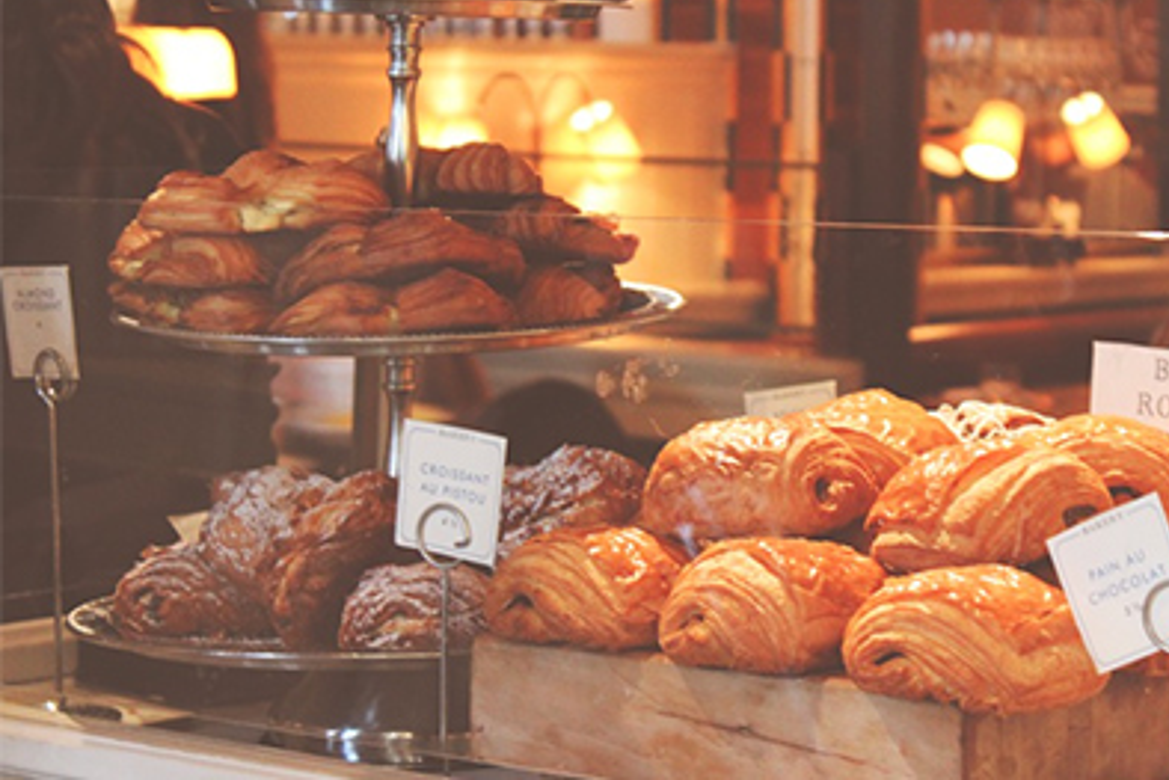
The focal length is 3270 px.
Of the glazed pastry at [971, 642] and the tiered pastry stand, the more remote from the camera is the tiered pastry stand.
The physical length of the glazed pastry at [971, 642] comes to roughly 12 centimeters.
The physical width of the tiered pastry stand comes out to 34 centimeters.
